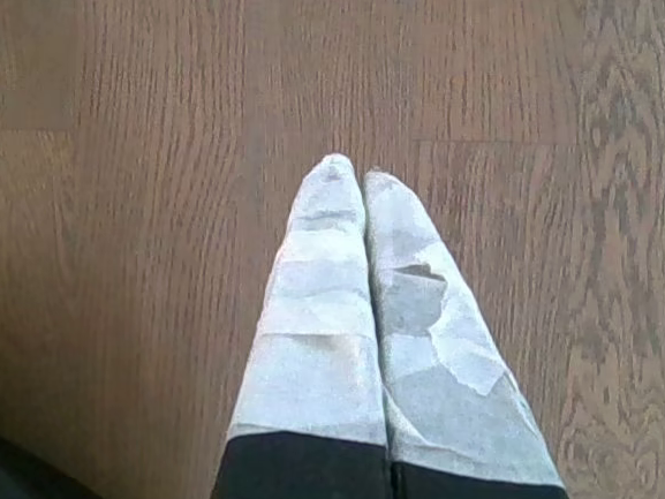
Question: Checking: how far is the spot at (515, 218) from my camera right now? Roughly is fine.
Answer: Around 561 mm

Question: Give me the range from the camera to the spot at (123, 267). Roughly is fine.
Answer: Around 547 mm

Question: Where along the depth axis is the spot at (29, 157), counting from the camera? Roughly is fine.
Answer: Around 532 mm

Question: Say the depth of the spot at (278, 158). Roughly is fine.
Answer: Around 545 mm

